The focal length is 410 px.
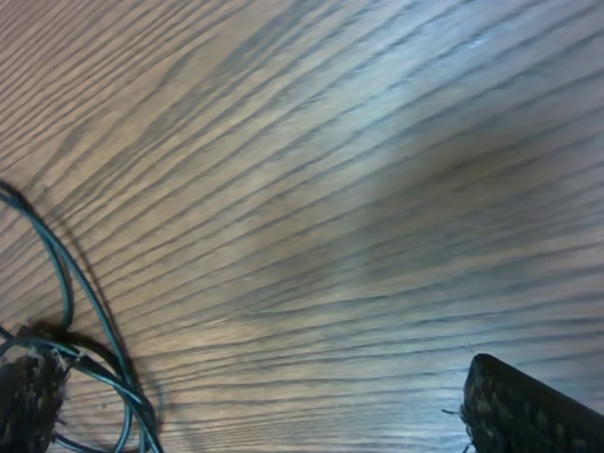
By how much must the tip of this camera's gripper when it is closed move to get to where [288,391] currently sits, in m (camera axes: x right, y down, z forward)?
(0.001, 0.045, 0.101)

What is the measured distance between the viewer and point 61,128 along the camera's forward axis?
0.205 metres

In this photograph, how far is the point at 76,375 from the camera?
0.805 feet

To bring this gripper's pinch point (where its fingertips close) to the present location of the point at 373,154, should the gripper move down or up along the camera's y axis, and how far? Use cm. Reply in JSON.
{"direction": "up", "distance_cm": 6.2}

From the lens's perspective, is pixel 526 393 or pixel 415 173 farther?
pixel 415 173

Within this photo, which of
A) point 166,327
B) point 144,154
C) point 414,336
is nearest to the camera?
point 414,336

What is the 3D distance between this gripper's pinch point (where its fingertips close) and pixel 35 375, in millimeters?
49

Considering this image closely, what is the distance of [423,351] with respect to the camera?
170 mm

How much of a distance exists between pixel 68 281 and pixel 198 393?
0.329 ft

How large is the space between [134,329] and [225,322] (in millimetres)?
60

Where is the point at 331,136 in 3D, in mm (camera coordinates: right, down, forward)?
(11, -35, 162)

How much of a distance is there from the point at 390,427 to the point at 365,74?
0.487 ft

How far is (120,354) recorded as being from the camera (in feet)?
0.725

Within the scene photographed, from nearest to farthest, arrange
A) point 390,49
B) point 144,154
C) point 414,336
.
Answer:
point 390,49 → point 414,336 → point 144,154

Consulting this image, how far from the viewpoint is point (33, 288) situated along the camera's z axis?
240 millimetres

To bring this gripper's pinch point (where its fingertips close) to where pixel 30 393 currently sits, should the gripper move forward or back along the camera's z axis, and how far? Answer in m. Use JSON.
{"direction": "back", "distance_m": 0.017}

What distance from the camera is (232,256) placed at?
0.189 meters

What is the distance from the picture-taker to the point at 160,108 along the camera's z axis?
0.183 meters

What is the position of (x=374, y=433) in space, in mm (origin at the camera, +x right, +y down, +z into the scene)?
(32, 93, 186)

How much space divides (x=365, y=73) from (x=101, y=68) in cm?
12.7

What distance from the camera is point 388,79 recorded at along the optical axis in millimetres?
151

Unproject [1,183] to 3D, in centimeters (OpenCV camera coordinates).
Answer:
(-17.9, -2.6, 22.8)

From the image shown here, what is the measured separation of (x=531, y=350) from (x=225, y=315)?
0.128 metres

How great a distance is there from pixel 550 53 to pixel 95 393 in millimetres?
283

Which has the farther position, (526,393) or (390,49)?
(390,49)

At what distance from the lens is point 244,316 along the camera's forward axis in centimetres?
19.4

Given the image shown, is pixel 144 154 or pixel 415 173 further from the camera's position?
pixel 144 154
